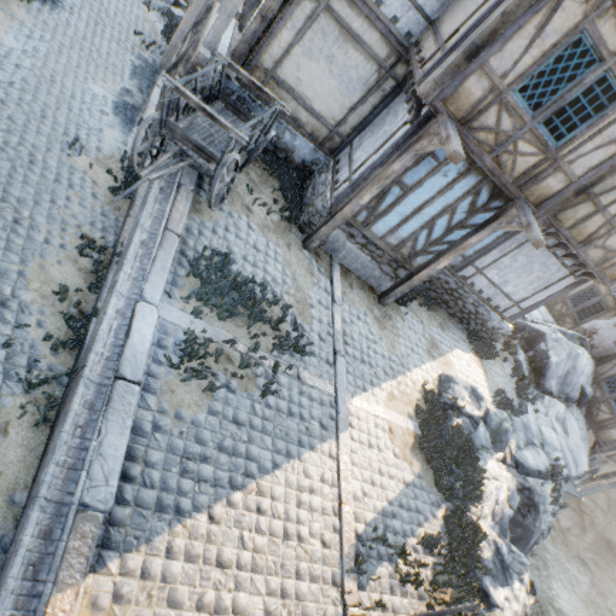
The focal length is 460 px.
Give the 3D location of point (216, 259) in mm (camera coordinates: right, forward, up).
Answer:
(-1700, 8622, 887)

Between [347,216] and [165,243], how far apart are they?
4.17 m

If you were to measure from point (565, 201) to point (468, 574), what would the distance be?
788 centimetres

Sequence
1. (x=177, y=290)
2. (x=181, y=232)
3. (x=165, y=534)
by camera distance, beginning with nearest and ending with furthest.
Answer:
(x=165, y=534), (x=177, y=290), (x=181, y=232)

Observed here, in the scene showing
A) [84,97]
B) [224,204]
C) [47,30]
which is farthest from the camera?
[47,30]

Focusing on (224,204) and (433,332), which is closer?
(224,204)

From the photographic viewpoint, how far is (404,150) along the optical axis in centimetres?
910

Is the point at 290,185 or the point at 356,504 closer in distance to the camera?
the point at 356,504

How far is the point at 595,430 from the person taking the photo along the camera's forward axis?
60.6 ft

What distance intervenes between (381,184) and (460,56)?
8.38 feet

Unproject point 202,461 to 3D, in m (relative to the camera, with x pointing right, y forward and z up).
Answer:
(-1.46, 6.25, -2.15)

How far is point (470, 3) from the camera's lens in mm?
8701

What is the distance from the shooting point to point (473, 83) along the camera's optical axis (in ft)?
27.4

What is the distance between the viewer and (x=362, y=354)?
1021cm

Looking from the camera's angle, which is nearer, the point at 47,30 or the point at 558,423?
the point at 47,30

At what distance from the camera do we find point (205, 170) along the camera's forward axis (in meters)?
8.93

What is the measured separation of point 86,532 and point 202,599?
1.65m

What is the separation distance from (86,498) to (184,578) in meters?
1.52

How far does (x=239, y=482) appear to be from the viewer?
6.45m

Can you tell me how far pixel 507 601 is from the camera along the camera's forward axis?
872cm

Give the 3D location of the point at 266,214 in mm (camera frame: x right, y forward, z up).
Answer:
(-933, 10552, 2121)

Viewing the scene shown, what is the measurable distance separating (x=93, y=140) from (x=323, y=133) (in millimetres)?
5680

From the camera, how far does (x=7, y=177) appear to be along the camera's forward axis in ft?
28.7
